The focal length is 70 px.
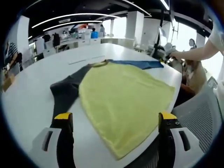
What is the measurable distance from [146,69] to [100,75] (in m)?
0.28

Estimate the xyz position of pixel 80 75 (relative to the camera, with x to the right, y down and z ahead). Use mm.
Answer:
(-163, -35, 326)

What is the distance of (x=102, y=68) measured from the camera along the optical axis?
1.260 feet

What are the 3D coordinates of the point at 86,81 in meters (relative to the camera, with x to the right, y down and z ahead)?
(-0.119, -0.004, 0.292)

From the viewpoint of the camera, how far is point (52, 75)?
31.8cm

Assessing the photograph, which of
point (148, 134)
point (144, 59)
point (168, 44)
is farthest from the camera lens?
point (144, 59)

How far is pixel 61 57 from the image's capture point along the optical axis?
0.56m

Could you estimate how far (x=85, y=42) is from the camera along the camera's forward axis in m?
2.00

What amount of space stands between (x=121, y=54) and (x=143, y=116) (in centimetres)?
55.6

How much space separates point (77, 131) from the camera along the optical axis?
0.465 ft

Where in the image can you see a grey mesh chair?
(199,118)

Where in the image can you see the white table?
(31, 101)

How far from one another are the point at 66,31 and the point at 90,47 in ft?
18.25

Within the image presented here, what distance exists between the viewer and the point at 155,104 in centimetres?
22.0

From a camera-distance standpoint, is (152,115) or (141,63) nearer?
(152,115)

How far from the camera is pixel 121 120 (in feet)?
0.58

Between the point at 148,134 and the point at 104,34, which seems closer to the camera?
the point at 148,134

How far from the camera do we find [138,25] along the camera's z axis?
119.20 inches

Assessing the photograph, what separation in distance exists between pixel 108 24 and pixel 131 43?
11.150 ft
